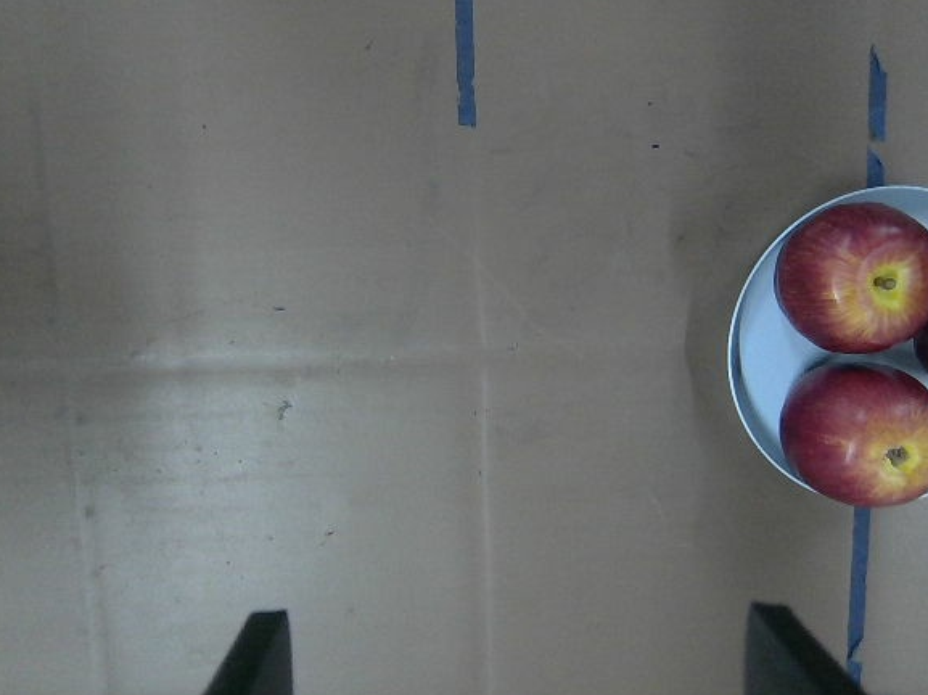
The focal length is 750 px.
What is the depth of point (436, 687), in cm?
47.4
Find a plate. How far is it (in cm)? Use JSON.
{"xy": [767, 354], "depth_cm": 43.7}
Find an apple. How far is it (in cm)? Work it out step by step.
Pixel: (861, 271)
Endpoints: (806, 224), (914, 332)
Span in the image = sqrt((914 - 806)**2 + (332 - 224)**2) = 153 px
Physical span ~ 7.6 cm
Depth = focal length * physical span / span in the image = 750 * 7.6 / 153 = 37.3 cm
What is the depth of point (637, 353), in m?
0.44
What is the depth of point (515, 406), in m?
0.45
